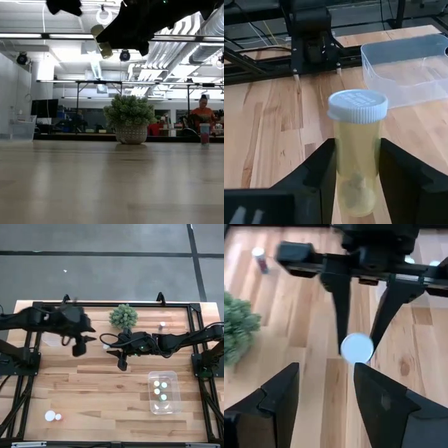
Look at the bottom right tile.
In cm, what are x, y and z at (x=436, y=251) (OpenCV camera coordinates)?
(25.7, -21.9, 55.3)

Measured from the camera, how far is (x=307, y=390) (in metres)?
0.381

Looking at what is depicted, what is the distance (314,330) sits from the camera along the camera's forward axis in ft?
1.432

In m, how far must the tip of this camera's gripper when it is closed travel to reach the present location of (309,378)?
0.293

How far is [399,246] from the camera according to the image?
0.190 m

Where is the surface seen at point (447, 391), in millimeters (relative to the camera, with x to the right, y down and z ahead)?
(204, 103, 397)

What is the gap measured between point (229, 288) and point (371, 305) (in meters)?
0.348

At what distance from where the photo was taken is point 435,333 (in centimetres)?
44.8

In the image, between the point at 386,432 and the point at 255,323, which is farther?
the point at 255,323

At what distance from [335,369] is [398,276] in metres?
0.249

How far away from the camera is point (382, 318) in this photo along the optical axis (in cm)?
19.8

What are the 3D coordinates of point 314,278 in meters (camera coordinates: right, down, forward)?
(-0.056, -0.143, 0.498)

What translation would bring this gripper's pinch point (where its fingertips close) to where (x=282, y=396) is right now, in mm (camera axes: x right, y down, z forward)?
(-15, 0, -45)

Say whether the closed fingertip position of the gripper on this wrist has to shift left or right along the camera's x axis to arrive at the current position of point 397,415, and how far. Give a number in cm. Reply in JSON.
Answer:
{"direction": "right", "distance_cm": 2.3}

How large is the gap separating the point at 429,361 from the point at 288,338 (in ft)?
0.949

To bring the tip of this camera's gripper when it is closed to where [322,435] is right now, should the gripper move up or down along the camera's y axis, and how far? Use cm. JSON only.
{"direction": "down", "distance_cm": 15.4}

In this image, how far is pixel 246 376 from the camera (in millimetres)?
385

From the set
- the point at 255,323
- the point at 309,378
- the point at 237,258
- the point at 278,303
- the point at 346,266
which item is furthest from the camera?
the point at 237,258

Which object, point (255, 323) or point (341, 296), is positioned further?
point (255, 323)

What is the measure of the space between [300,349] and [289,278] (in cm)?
19.4

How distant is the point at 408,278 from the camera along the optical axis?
0.195m

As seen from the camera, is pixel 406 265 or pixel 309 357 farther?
pixel 309 357

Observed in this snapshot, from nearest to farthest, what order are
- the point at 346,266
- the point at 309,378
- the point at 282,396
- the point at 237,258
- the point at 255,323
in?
the point at 282,396 < the point at 346,266 < the point at 255,323 < the point at 309,378 < the point at 237,258

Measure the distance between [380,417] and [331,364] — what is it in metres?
0.329

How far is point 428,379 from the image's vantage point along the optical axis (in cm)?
40.4

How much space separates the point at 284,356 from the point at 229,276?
0.271 m

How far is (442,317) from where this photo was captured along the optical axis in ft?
1.528
